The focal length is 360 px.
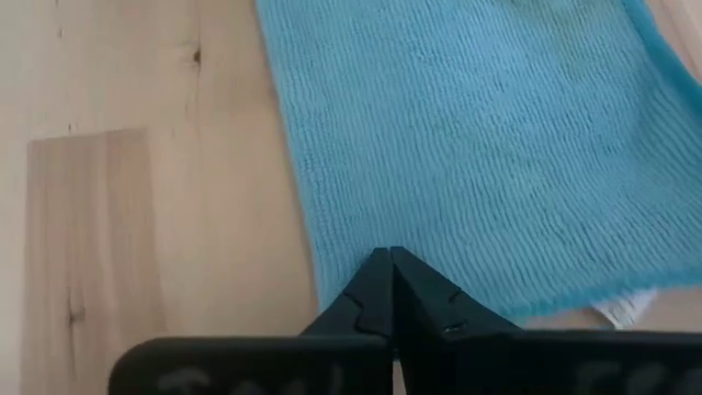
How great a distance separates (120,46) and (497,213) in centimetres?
14.5

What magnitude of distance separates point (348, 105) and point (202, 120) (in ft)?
0.166

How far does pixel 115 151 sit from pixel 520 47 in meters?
0.151

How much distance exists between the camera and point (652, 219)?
0.399ft

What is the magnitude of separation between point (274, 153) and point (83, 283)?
68 millimetres

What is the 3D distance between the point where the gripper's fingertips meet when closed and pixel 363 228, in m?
0.013

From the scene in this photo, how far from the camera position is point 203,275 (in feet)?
0.351

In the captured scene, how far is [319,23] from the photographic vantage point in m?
0.134

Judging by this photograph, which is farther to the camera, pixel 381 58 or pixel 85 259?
pixel 381 58

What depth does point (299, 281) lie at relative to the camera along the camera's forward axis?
10.9 centimetres

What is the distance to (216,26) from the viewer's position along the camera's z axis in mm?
131

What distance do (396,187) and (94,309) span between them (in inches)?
3.85

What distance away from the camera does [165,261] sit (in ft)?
0.352

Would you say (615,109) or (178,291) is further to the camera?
(615,109)

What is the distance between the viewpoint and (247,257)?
11.0cm

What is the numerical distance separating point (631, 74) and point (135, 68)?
0.186 metres

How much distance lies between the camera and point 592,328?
4.37 inches

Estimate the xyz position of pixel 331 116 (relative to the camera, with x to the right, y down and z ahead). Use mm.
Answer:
(-7, -29, 125)

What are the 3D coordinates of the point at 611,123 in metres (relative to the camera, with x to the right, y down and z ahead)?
(0.097, -0.028, 0.131)

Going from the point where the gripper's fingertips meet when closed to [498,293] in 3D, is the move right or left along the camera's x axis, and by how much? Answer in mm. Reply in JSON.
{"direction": "right", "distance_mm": 35}

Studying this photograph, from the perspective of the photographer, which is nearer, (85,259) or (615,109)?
(85,259)

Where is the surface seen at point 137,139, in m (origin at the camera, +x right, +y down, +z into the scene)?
(-0.072, -0.020, 0.118)

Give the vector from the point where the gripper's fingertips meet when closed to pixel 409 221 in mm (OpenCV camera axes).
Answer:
(8, -11, 7)

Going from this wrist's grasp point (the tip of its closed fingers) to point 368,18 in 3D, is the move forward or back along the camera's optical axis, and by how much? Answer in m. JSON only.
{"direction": "forward", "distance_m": 0.027}

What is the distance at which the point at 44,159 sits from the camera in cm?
11.3
